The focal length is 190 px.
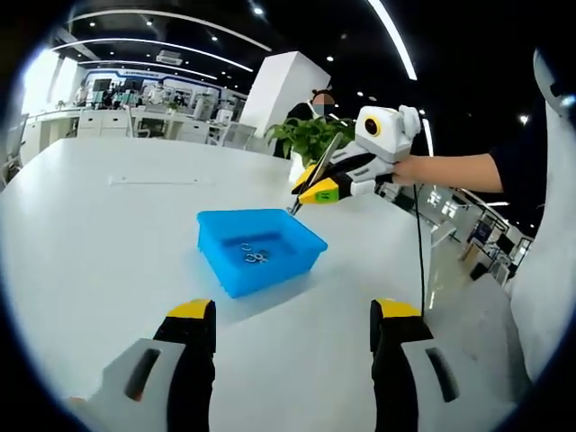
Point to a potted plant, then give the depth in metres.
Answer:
(310, 135), 0.648 metres

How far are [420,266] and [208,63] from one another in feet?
20.344

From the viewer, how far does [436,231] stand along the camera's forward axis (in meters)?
1.023

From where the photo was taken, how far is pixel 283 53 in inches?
103.91

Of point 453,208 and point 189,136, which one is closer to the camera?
point 189,136

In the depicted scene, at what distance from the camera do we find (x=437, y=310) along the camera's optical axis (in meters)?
0.268

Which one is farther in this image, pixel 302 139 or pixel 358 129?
pixel 302 139

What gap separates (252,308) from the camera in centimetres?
19.8

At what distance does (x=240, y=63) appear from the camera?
3696 millimetres

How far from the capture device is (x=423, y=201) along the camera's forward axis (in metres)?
4.766

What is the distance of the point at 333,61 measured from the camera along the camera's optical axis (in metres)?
2.623

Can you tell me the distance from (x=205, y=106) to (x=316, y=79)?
2.170 m

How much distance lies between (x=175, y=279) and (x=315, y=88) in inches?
157.37

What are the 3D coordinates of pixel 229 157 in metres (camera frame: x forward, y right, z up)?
(0.841, -0.299, 0.285)

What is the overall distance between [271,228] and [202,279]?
172 mm

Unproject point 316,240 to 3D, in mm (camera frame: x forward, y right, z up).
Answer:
(301, 39, -38)

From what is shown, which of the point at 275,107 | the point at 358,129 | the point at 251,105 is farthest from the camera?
the point at 251,105

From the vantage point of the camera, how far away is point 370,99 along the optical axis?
11.614 feet
